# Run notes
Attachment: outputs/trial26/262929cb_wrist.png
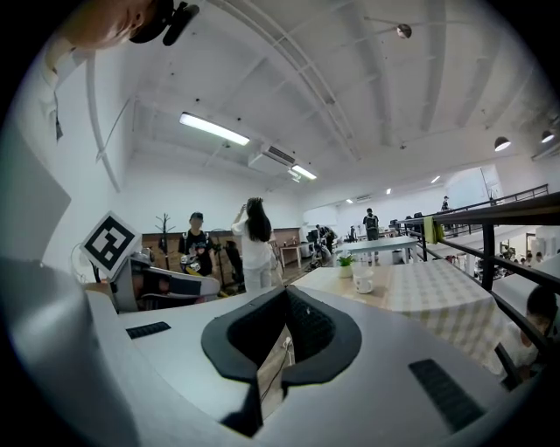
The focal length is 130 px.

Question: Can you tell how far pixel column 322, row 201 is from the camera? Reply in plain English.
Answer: Relative to the camera, pixel column 322, row 201 sits at a depth of 5.05 m.

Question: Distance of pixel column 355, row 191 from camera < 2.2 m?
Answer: No.

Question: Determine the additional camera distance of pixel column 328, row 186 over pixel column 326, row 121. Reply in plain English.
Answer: Measured from the camera, pixel column 328, row 186 sits behind pixel column 326, row 121 by 2.45 m.

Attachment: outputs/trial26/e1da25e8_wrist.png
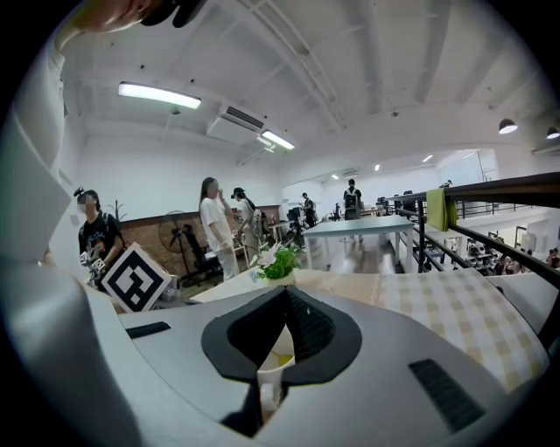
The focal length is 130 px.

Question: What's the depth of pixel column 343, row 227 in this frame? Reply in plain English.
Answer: Pixel column 343, row 227 is at a depth of 1.48 m.

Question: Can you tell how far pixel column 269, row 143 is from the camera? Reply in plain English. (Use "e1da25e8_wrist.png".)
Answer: Looking through the camera, pixel column 269, row 143 is about 2.88 m away.

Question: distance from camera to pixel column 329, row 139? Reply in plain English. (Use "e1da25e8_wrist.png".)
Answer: Pixel column 329, row 139 is at a depth of 3.66 m.

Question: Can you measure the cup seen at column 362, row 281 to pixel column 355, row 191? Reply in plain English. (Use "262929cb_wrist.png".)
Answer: Going straight from the cup seen at column 362, row 281 to pixel column 355, row 191 covers 4.52 m.

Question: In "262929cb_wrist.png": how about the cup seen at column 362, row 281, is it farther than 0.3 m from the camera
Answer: Yes.

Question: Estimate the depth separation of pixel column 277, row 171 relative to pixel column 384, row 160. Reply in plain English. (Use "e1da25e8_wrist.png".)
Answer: Behind pixel column 384, row 160, at a greater camera distance, sits pixel column 277, row 171, by 1.99 m.

